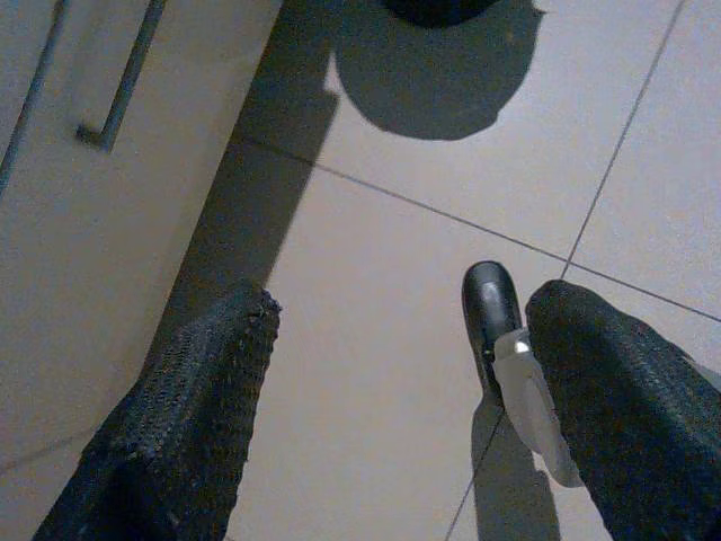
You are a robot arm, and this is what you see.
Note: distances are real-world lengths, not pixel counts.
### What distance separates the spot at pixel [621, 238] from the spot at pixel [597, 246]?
31 millimeters

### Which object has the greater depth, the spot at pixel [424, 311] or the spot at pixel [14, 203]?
the spot at pixel [424, 311]

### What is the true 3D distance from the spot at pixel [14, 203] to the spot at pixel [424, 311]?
469 millimeters

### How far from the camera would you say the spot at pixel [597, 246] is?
594 millimeters

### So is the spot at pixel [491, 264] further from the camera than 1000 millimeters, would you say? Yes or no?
no

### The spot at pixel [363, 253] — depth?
652 millimeters

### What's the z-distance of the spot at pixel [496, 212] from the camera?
618 millimeters

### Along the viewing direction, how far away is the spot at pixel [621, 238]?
589 millimeters

